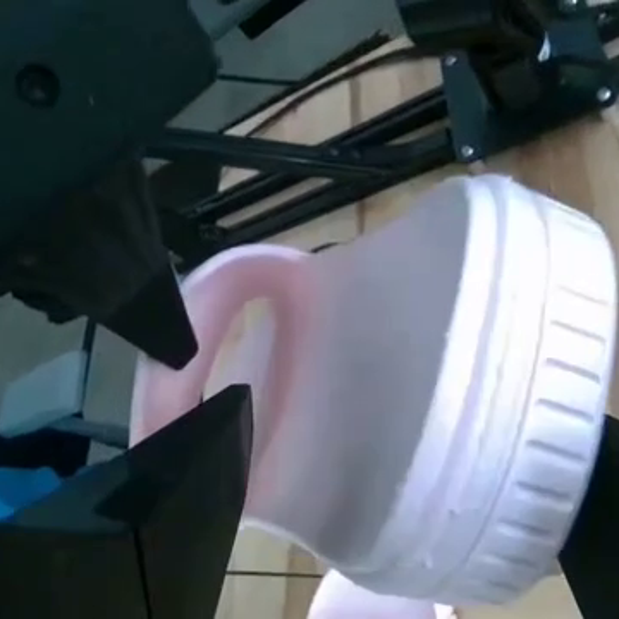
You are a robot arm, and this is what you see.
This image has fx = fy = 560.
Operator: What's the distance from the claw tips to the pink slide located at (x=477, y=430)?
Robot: 0.036 m
